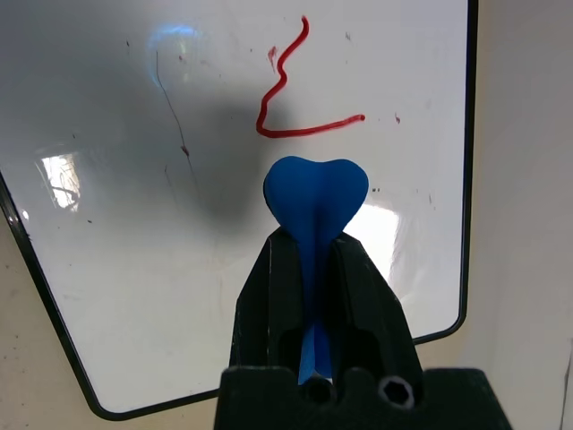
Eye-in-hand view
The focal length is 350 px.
1. Work out how far the red squiggle near (283, 79) is from the camera's viewpoint. In mm, please. Number only.
150
2. what's the real distance the surface at (339, 38) to the red squiggle near (283, 79)
In mm, please. Number only.
30
3. What's the z-distance of the surface at (439, 87) from the camera (mm)? Number only.
165
4. Give me the range from the camera to the surface at (415, 174). In mm, please. Number only.
176
5. Which one is closer to the lens, the surface at (339, 38) or the surface at (414, 177), in this image?
surface at (339, 38)
6. For this image, determine the depth of the surface at (36, 290). In mm, please. Number only.
147
